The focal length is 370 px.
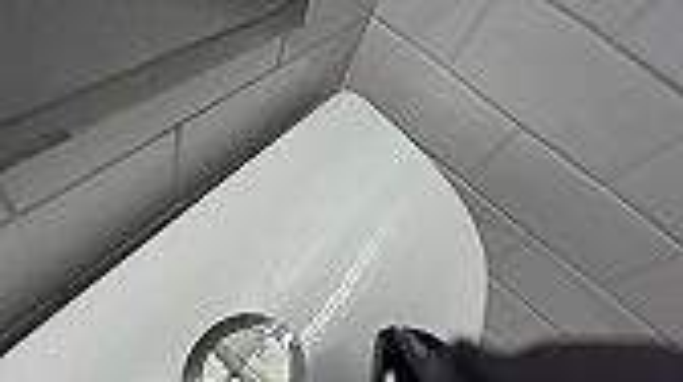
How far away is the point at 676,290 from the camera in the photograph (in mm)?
321

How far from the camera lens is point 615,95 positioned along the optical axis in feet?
0.960

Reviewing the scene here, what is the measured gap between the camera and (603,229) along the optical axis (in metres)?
0.342

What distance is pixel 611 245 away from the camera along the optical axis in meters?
0.344

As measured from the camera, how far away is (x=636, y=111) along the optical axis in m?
0.289

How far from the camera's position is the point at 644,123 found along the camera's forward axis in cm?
28.9

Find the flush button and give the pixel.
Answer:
(245,351)
